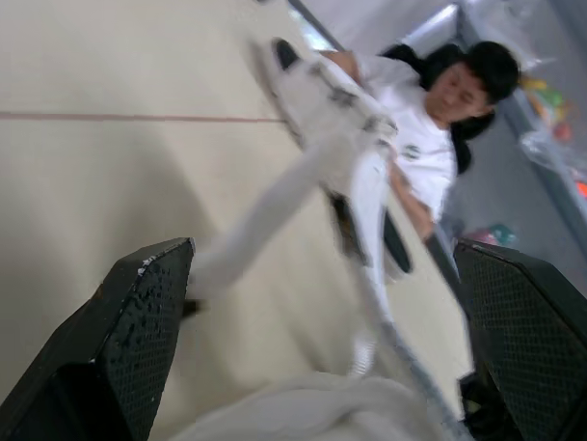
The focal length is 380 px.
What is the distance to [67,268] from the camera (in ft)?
0.365

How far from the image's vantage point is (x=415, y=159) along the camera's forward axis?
113.7cm

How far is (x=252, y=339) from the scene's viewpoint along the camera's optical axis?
6.32 inches

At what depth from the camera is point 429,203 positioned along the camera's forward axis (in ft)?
3.790

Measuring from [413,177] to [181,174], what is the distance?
104.3 centimetres

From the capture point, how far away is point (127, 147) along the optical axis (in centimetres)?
15.7

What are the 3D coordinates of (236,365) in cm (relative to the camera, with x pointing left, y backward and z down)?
(2.2, -14.5, 5.6)

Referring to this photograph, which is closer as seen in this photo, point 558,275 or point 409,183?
point 558,275

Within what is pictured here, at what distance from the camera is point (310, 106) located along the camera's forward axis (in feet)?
1.098

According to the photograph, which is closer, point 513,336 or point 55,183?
point 513,336

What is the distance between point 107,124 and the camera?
15.4cm

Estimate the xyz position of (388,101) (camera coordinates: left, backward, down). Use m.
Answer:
(-0.282, -1.122, -0.350)

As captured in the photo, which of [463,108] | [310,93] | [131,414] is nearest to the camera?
[131,414]

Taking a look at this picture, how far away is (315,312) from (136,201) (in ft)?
0.391

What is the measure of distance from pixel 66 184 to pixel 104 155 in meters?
0.024

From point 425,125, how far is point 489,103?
7.11 inches

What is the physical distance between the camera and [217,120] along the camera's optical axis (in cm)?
23.3

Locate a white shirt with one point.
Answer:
(425, 144)
